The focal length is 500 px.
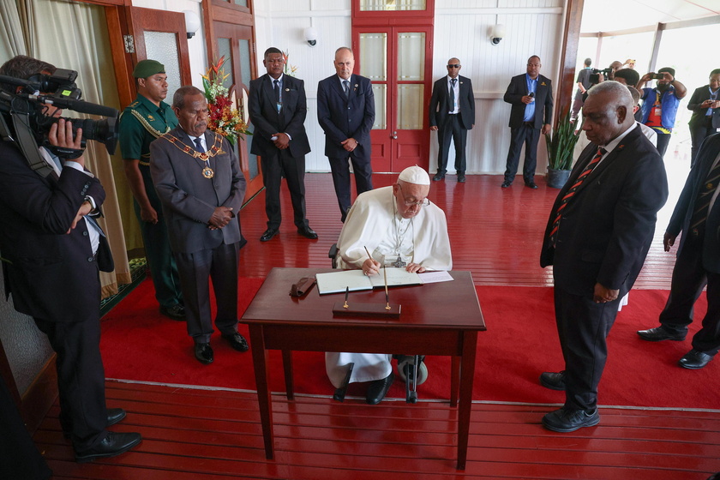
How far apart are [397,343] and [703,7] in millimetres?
8774

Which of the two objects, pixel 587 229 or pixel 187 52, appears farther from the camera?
pixel 187 52

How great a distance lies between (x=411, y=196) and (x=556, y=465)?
147 cm

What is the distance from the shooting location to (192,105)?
2.77 m

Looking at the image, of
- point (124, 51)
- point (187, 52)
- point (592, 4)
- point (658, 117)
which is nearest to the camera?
point (124, 51)

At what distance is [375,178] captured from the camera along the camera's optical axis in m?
8.14

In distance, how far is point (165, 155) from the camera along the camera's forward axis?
9.18 feet

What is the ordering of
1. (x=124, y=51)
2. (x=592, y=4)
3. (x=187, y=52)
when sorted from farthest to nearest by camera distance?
1. (x=592, y=4)
2. (x=187, y=52)
3. (x=124, y=51)

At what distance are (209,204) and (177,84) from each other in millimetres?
2372

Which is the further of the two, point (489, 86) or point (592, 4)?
point (592, 4)

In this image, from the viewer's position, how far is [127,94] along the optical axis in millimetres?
4004

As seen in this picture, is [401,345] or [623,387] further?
[623,387]

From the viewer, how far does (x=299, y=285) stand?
2.37 metres

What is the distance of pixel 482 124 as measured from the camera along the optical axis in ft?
26.2

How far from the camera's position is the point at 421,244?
2.87m

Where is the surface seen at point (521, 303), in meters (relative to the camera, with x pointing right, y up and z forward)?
(1.28, -0.50, 3.95)

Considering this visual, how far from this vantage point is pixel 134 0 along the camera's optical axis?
4.06 metres

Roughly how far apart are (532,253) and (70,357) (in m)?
4.10

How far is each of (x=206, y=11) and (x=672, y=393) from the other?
17.7 ft

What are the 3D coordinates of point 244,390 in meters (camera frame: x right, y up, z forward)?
(-0.67, -0.88, 2.92)

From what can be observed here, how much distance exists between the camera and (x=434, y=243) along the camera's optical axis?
288cm

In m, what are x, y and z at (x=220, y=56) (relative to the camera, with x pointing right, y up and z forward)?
(-1.61, 2.13, 5.80)

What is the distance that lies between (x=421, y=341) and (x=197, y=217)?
151cm
